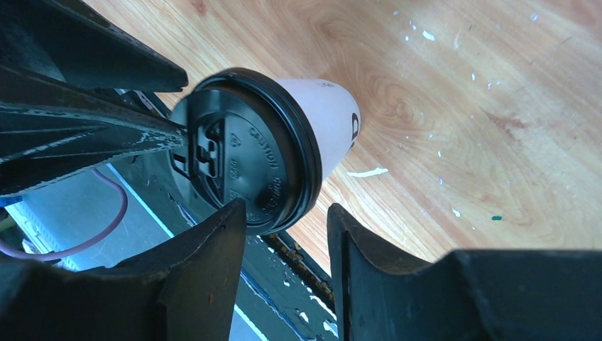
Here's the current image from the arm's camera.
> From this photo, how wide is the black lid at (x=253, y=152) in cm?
7.7 cm
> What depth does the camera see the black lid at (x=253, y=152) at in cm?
14.0 cm
